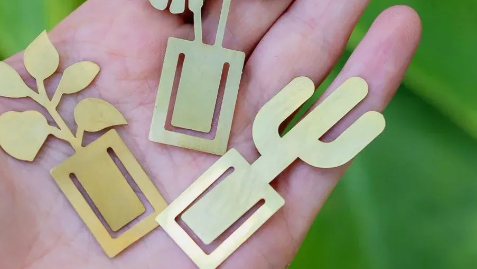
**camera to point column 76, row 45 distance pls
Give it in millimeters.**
243

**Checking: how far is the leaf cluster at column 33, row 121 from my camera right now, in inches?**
9.1

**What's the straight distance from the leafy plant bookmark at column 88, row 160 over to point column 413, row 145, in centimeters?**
10.7

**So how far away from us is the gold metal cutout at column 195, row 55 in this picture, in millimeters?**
242

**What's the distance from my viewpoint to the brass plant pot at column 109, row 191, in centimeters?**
23.5

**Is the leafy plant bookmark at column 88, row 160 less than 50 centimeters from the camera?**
yes

